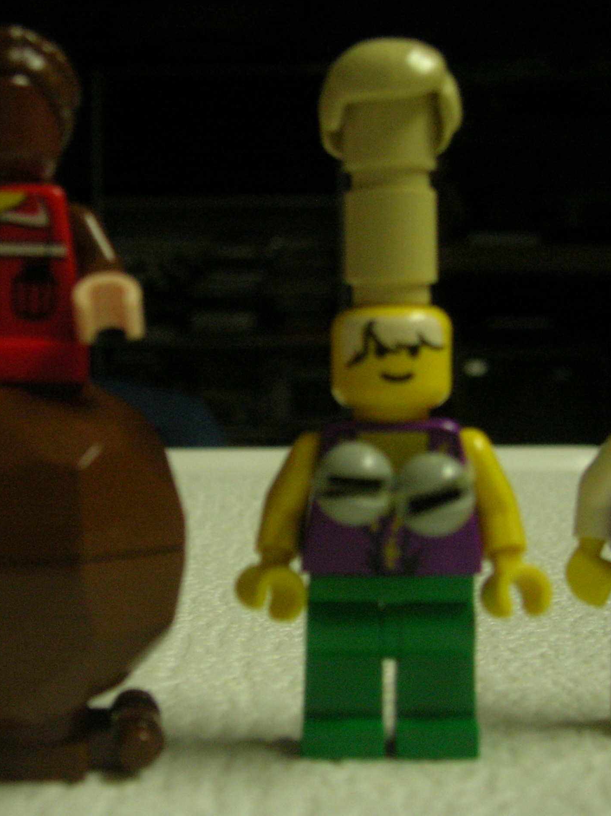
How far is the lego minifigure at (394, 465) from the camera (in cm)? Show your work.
Endpoints: (344, 53), (475, 756)
True size: about 6.1 cm
Size in the image = sqrt((475 - 344)^2 + (756 - 53)^2) = 715 px
Focal length: about 1170 px
Depth = focal length * true size / size in the image = 1170 * 6.1 / 715 = 10.0 cm
